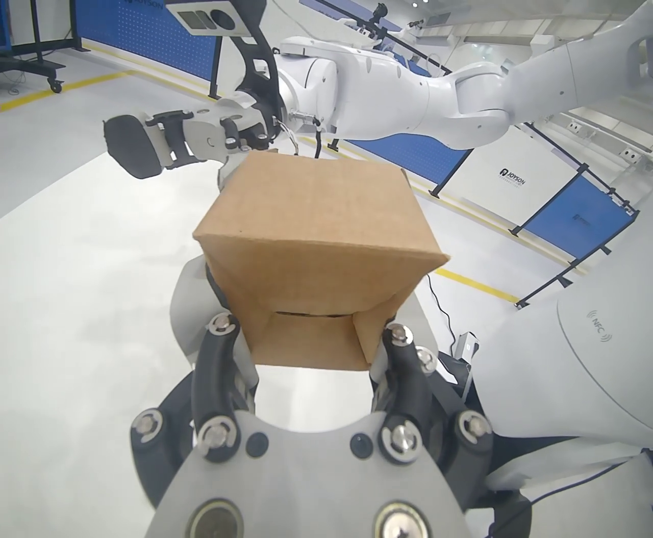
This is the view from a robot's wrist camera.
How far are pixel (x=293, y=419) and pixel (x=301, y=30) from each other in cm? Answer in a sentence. The distance is about 307.2 centimetres.
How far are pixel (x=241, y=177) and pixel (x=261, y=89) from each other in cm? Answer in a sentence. The distance is about 21.3 centimetres.
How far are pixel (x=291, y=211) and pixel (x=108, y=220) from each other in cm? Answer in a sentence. The distance is about 41.9 centimetres.
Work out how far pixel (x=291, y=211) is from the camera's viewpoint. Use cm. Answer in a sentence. It's about 8.1 centimetres away.
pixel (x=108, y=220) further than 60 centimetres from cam No
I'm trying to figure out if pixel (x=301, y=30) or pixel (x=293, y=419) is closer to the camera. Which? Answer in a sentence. I'd say pixel (x=293, y=419).
